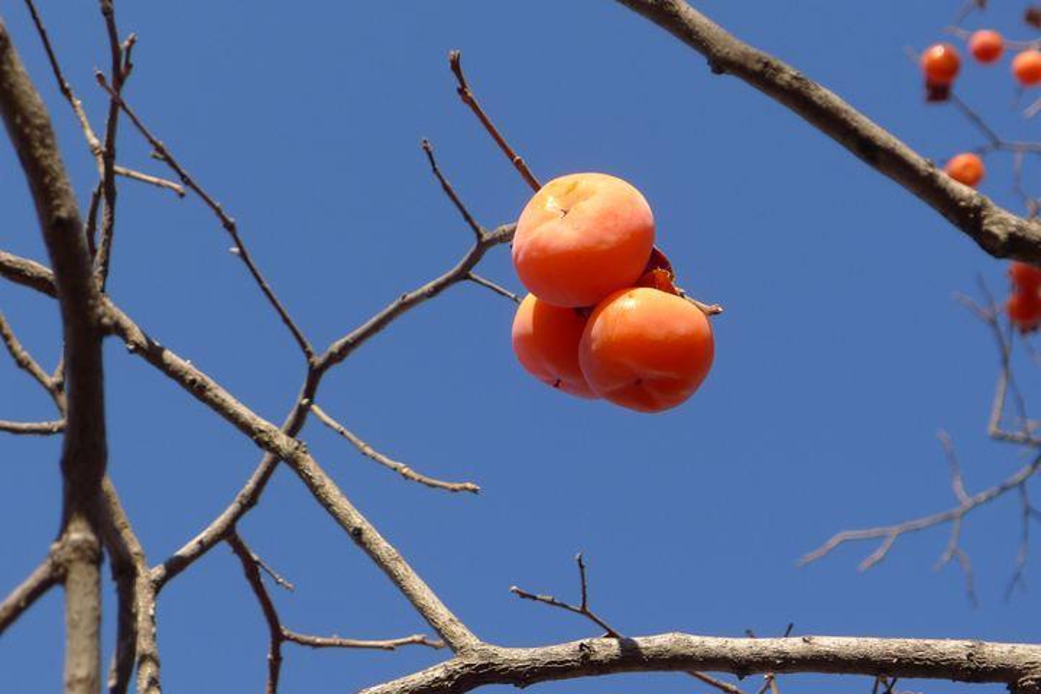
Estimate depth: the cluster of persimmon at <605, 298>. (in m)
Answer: Roughly 0.776 metres.
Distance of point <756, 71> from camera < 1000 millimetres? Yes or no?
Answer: Yes.
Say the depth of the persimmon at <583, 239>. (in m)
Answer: Roughly 0.755 metres.
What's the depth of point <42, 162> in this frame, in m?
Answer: Roughly 0.545 metres.
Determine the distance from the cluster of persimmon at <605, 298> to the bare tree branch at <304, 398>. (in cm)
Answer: Roughly 16.7 centimetres.
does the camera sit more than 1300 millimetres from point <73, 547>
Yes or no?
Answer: No.
